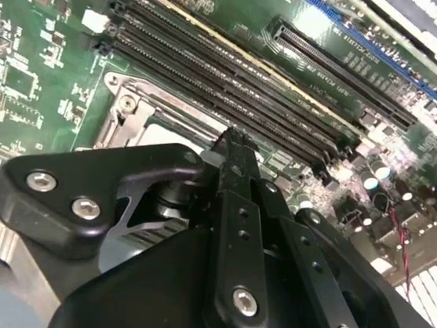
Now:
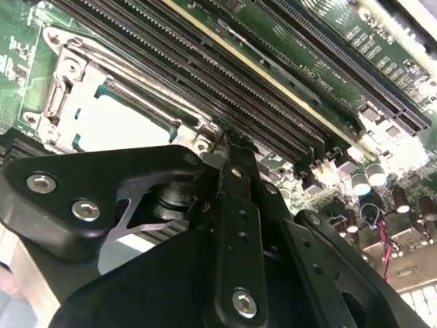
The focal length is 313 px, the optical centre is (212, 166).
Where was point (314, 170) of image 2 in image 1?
[331, 169]
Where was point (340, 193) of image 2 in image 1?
[351, 192]
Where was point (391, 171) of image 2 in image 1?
[392, 165]
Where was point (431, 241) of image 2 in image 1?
[435, 223]
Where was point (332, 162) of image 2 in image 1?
[345, 160]
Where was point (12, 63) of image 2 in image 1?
[71, 106]
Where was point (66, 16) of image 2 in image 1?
[124, 62]
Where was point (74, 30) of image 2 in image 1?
[129, 73]
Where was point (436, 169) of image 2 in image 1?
[427, 159]
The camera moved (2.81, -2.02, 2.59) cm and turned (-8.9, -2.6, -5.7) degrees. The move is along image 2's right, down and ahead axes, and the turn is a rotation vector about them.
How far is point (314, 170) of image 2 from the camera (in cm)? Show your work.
In image 1: (331, 169)
Lens distortion: small
With the camera's turn undone = (331, 169) rotated by (8.9, 2.6, 5.7) degrees = (350, 133)
Disparity in y = 133 - 170 = -37 px
Pixels from centre = 133 - 166 = -33 px
Depth = (focal length × move down - pixels from centre × move ahead) / disparity = (313 × (-2.02) - (-33) × 2.59) / (-37) = (-632.26 - (-85.47)) / (-37) = -546.79 / (-37) = 14.8 cm
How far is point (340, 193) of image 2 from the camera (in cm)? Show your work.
In image 1: (351, 192)
Lens distortion: small
With the camera's turn undone = (351, 192) rotated by (8.9, 2.6, 5.7) degrees = (367, 158)
Disparity in y = 158 - 193 = -35 px
Pixels from centre = 158 - 166 = -8 px
Depth = (focal length × move down - pixels from centre × move ahead) / disparity = (313 × (-2.02) - (-8) × 2.59) / (-35) = (-632.26 - (-20.72)) / (-35) = -611.54 / (-35) = 17.5 cm
